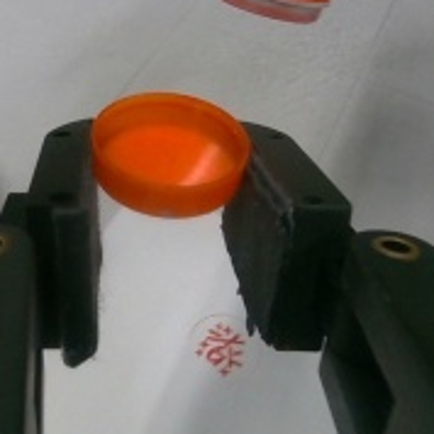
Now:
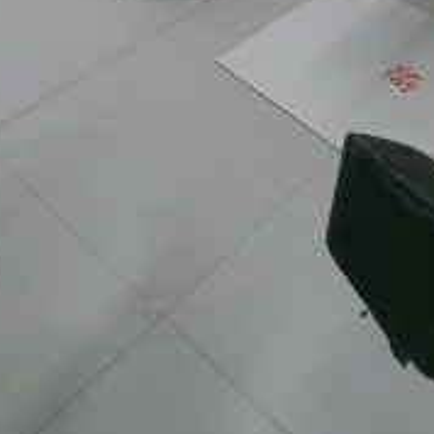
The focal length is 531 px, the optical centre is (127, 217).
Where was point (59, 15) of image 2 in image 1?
out of view
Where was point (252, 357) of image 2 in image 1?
out of view
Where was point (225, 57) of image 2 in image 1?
out of view
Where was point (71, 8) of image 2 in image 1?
out of view
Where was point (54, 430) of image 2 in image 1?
out of view
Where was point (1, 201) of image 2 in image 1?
out of view
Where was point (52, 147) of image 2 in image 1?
out of view
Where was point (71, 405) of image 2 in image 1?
out of view
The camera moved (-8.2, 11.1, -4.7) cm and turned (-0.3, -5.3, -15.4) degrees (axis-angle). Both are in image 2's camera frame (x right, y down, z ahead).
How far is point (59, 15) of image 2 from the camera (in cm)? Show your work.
Match in image 1: out of view, so can't triangulate
Estimated depth ≈ 23.3 cm
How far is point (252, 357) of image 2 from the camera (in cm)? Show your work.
Match in image 1: out of view, so can't triangulate
Estimated depth ≈ 15.2 cm
